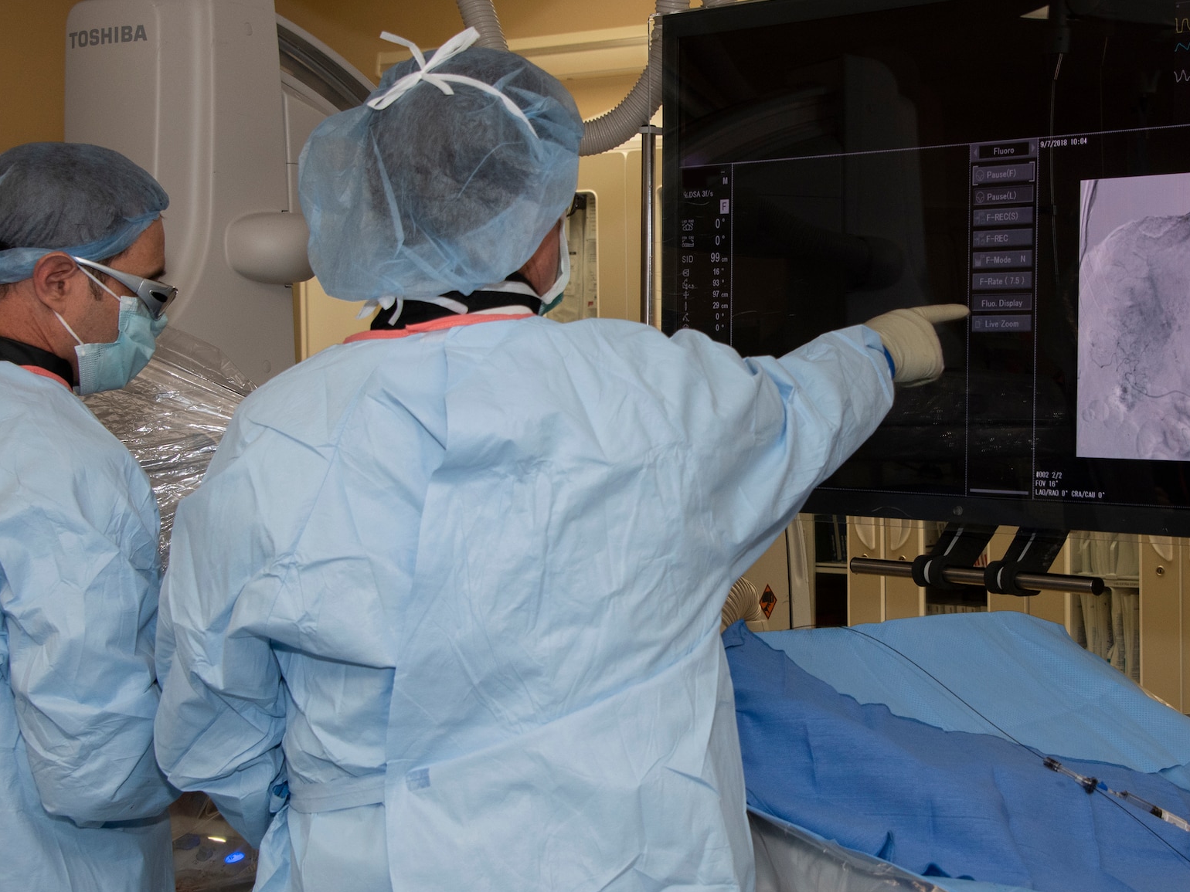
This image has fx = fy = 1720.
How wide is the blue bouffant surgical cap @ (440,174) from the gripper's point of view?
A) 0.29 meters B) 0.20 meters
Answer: A)
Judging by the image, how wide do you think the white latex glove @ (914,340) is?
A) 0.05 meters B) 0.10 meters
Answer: B)
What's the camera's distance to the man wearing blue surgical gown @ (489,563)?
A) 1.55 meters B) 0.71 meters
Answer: A)
